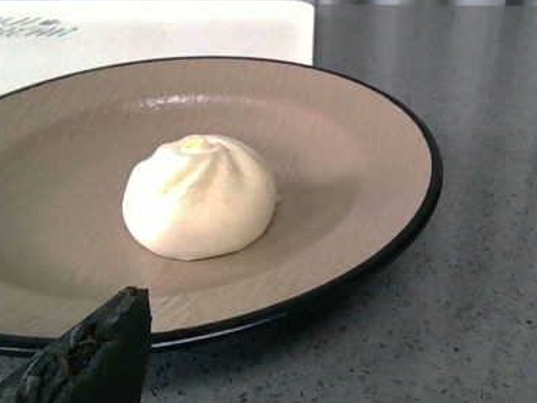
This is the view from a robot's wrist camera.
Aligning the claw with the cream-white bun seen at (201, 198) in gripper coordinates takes 5.3 centimeters left and 4.2 centimeters down.
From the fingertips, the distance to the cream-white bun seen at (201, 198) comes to 12.2 centimeters.
